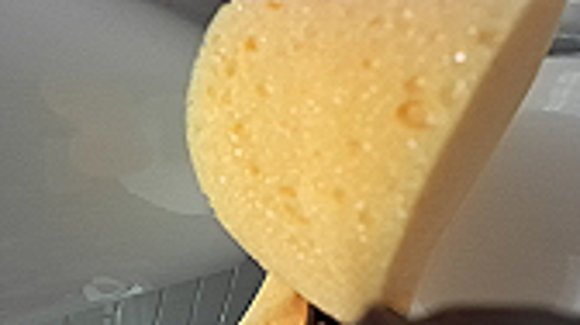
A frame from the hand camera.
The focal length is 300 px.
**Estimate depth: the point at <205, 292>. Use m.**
0.698 m.

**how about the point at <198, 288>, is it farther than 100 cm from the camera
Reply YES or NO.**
NO.

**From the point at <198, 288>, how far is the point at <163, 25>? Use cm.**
57.0 cm.

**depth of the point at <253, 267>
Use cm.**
75.0 cm.

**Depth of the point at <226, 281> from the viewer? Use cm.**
72.1 cm.

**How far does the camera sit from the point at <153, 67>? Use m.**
0.308 m.

